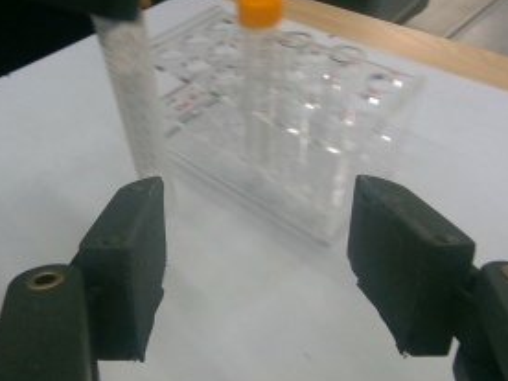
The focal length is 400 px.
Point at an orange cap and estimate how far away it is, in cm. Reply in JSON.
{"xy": [258, 21], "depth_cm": 17.7}
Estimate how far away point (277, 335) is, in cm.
20.1
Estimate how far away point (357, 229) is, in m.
0.10
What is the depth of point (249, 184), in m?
0.26
